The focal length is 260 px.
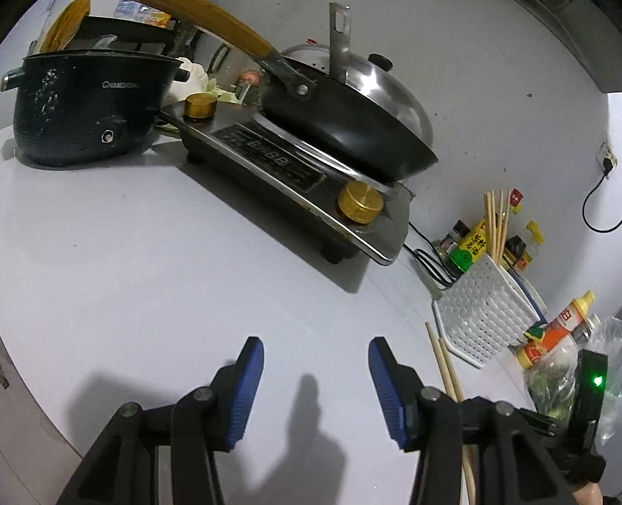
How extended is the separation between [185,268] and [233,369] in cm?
12.1

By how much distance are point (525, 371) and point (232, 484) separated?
61.5cm

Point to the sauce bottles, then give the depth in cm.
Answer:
(471, 249), 51.7 cm

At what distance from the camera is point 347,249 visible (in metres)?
0.274

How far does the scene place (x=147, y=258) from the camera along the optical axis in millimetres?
171

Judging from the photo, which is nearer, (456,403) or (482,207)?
(456,403)

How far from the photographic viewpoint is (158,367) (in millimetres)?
118

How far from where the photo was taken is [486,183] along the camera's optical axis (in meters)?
0.556

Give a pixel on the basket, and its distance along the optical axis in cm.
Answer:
(485, 315), 25.3 cm

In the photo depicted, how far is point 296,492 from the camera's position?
9.7 centimetres

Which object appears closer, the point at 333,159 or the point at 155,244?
the point at 155,244

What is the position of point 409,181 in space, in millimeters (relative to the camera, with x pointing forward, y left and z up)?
(631, -255, 189)

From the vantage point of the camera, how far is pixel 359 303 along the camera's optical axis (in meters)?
0.265

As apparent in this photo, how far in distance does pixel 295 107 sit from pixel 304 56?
0.260 feet

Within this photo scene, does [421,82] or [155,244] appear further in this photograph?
[421,82]

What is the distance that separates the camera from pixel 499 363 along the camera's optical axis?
1.137 ft

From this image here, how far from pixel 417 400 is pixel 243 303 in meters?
0.147

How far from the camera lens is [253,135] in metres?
0.275

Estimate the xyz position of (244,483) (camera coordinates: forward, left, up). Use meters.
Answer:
(0.090, 0.035, -0.116)
